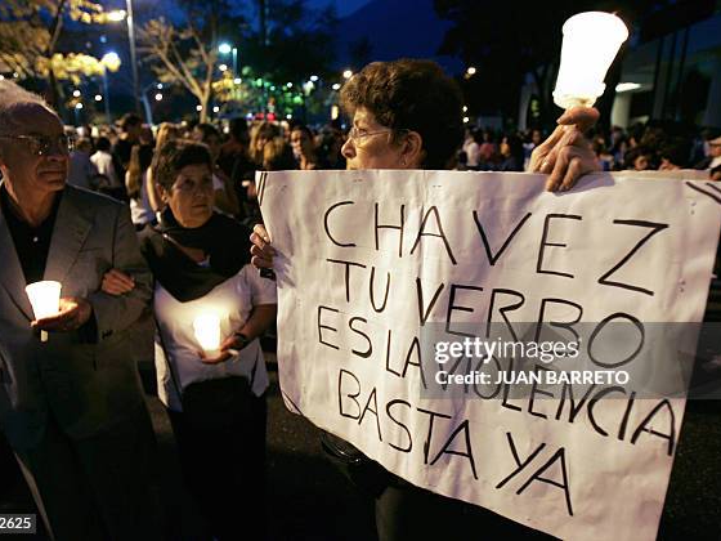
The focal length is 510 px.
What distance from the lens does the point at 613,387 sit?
1165 millimetres

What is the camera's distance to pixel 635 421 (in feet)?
3.72

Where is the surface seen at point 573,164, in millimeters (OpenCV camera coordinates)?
(467, -233, 1128)

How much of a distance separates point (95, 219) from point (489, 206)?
154cm

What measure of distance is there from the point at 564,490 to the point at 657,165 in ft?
20.8

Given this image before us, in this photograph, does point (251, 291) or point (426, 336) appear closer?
point (426, 336)

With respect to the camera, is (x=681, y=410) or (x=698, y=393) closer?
(x=681, y=410)

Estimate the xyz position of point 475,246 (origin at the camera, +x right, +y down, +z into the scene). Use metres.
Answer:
(0.28, -0.06, 1.26)

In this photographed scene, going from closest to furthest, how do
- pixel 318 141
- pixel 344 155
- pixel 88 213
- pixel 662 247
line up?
1. pixel 662 247
2. pixel 344 155
3. pixel 88 213
4. pixel 318 141

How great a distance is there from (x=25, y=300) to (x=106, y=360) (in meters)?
0.38

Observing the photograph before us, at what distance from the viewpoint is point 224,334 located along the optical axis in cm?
215

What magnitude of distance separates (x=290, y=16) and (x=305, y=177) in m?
36.0

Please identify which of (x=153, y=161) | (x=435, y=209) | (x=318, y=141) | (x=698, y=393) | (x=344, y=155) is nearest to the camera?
(x=435, y=209)

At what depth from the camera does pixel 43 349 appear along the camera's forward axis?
1.89 metres

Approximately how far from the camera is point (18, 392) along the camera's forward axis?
1883 mm

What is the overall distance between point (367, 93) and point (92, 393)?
1.54 meters

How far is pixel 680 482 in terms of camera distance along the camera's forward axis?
119 inches

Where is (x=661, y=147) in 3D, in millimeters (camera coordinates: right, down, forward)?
(3674, -1504, 6321)

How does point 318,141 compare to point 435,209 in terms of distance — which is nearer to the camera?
point 435,209

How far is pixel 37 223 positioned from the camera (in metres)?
1.94

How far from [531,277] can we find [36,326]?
1557mm

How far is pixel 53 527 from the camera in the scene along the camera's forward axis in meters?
1.99

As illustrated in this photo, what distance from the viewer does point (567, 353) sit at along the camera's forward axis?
47.9 inches
